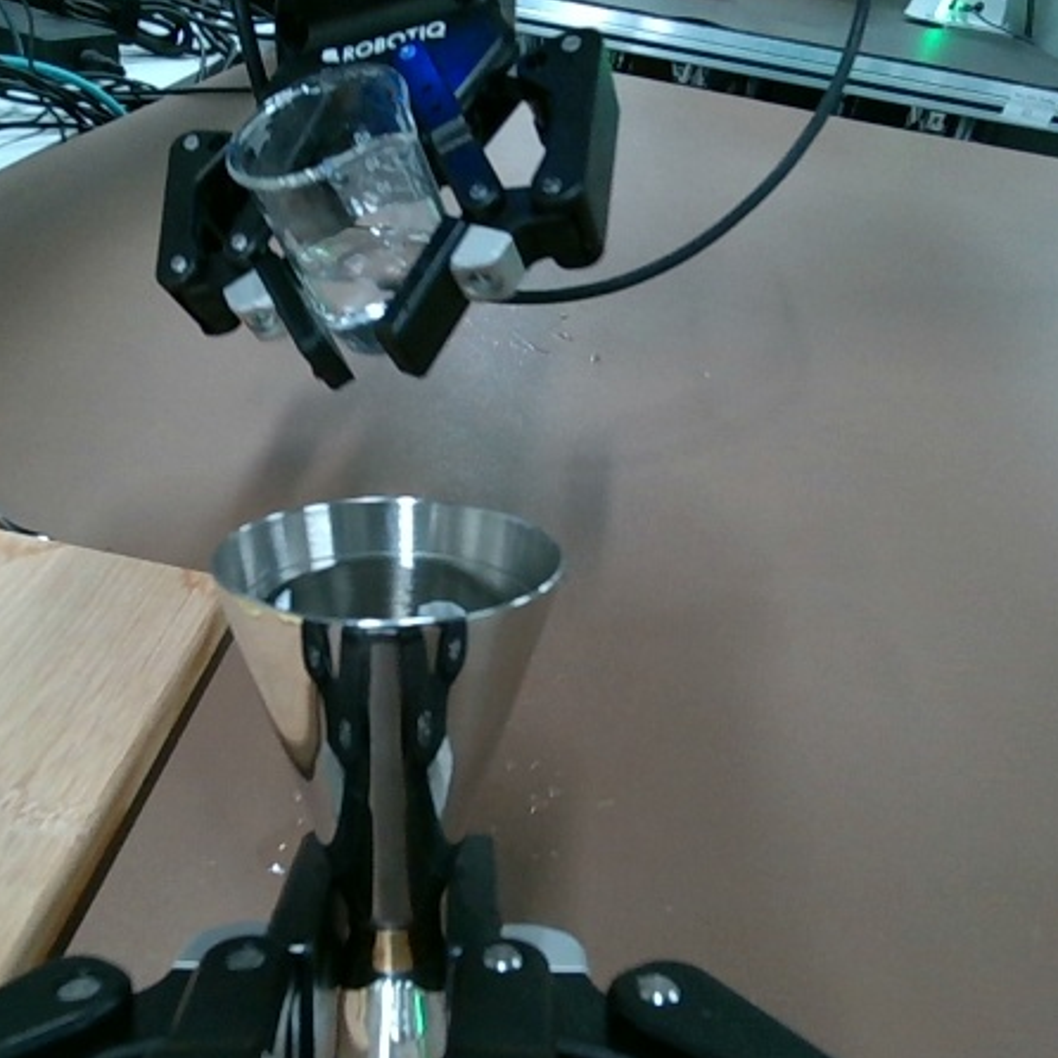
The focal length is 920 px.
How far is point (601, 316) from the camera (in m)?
0.52
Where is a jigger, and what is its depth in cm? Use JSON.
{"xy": [316, 591], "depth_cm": 13.8}
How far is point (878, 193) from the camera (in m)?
0.82
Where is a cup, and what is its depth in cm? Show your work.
Pixel: (333, 164)
Edge pixels: (292, 86), (404, 273)
Apparent span = √((404 - 292)² + (273 - 86)²) = 218 px
True span ≈ 5.4 cm
Distance from the camera = focal length · true span / apparent span = 920 · 5.4 / 218 = 22.8 cm
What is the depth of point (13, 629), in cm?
25.6
